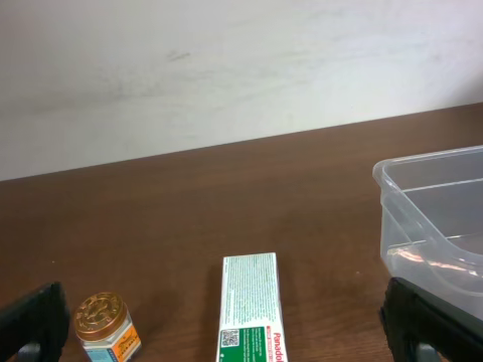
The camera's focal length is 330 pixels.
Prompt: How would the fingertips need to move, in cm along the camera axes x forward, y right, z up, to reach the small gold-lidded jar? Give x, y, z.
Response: (14.2, -8.9, -7.5)

